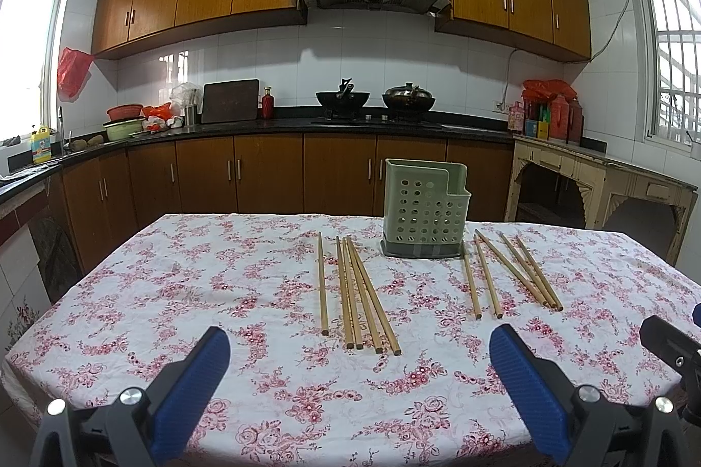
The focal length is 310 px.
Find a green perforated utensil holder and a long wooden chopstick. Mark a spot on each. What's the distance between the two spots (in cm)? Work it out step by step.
Green perforated utensil holder: pixel (426, 194), depth ≈ 45.1 cm
Long wooden chopstick: pixel (366, 279), depth ≈ 41.6 cm
Difference in the image plane ≈ 14.9 cm
Depth difference = 45.1 - 41.6 = 3.5 cm
Straight-line distance = √(difference in the image plane² + depth difference²) = √(14.9² + 3.5²) = 15.3 cm
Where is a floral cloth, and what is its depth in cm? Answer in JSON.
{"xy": [307, 422], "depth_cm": 21.6}
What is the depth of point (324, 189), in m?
1.657
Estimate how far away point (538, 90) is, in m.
1.801
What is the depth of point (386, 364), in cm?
28.1
